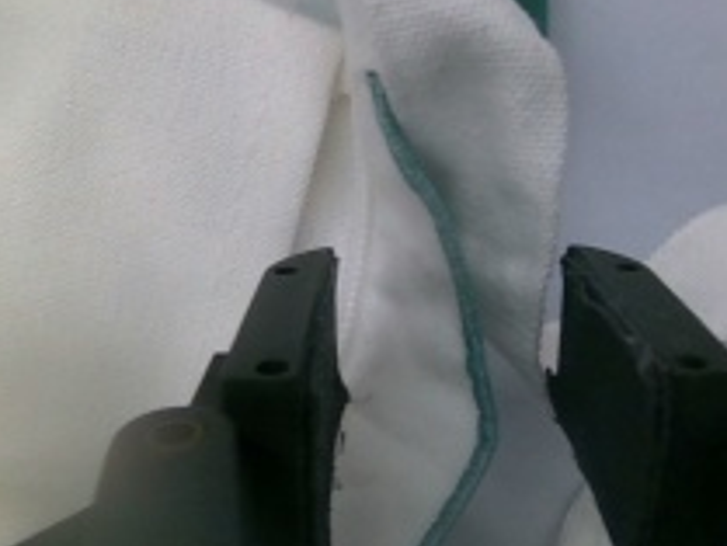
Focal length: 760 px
Q1. Can you tell how far point (x=711, y=436) is from the camera?
A1. 73 mm

Q2. Does point (x=151, y=450) sit beyond the 50 mm mark from the camera?
A2. yes

Q3. How much distance separates the camera from point (x=579, y=544)?
A3. 161 mm

Q4. Depth-wise, point (x=603, y=210) or point (x=33, y=116): which comes first?
A4. point (x=33, y=116)

Q5. What's the camera's distance to point (x=40, y=88)?
A5. 119 mm

Q6. Say the depth of point (x=648, y=106).
A6. 190 mm

